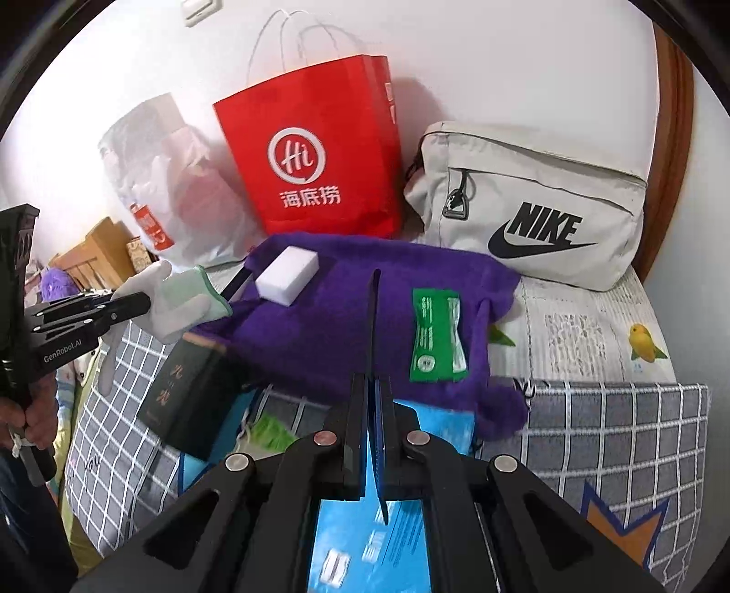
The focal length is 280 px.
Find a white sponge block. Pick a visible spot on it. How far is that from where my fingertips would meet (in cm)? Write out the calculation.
Where the fingertips would meet: pixel (373, 387), depth ≈ 12.9 cm
White sponge block: pixel (288, 274), depth ≈ 34.8 cm
Ahead = object depth - fingertip depth = 34.8 - 12.9 = 21.9 cm
Right of the fingertips ≈ -10.7 cm
Down from the fingertips ≈ -8.3 cm
Straight-line distance = sqrt(ahead^2 + right^2 + down^2) = sqrt(21.9^2 + (-10.7)^2 + (-8.3)^2) = 25.7 cm
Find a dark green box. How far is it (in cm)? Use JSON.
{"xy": [183, 397], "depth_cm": 21.7}
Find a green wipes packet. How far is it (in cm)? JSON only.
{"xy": [438, 342], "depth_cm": 27.8}
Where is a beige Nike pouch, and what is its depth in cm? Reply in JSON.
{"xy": [539, 205], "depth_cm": 26.8}
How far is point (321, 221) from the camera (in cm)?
40.1
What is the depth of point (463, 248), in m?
0.333
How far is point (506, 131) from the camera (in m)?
0.262
